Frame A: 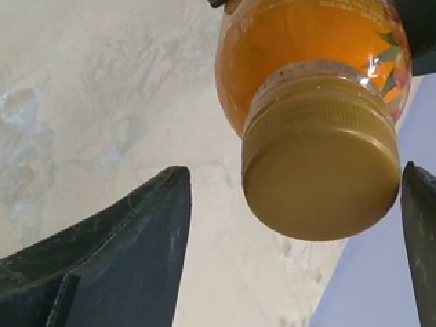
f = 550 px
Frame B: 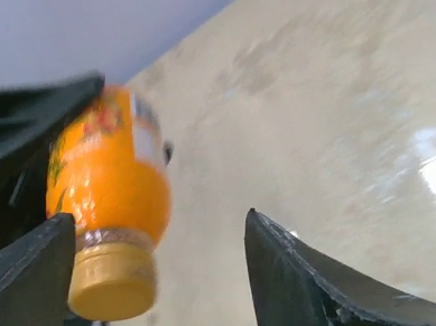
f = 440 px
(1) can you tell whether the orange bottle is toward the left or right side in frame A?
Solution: right
